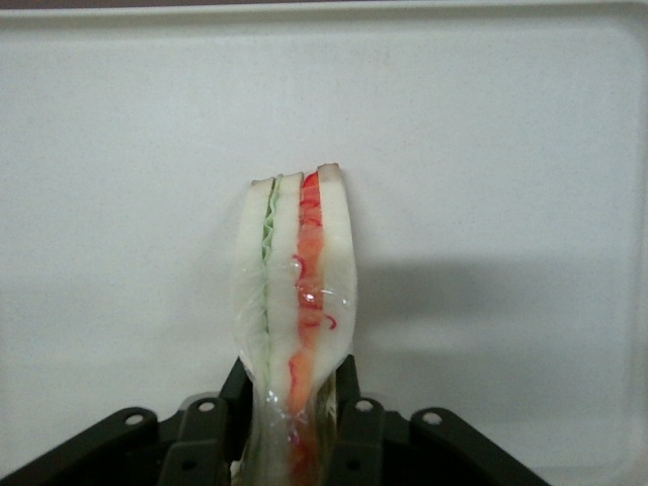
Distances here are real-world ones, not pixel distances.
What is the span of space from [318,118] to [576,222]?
146 mm

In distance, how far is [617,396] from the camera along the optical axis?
0.714 ft

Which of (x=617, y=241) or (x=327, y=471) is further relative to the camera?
(x=617, y=241)

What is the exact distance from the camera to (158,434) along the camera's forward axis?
0.110 m

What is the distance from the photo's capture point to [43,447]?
216 mm

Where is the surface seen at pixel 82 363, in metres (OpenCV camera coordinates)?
(-0.132, 0.063, 0.212)

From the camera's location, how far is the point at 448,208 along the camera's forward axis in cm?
20.5

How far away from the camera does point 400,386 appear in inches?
8.48

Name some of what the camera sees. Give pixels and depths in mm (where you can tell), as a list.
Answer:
- wrapped sandwich (297, 273): 140 mm
- pale tray floor (505, 151)

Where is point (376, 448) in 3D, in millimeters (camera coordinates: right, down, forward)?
(12, 47, 91)

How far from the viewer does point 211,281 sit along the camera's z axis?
8.18 inches

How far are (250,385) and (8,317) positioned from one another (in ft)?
0.513

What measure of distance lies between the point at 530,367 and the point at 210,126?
0.214 meters

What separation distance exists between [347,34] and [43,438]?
27.0 cm

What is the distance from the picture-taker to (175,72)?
196 mm

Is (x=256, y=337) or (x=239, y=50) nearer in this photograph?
(x=256, y=337)

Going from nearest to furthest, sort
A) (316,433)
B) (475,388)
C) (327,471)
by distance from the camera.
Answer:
(327,471), (316,433), (475,388)

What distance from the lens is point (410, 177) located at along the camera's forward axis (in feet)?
0.667
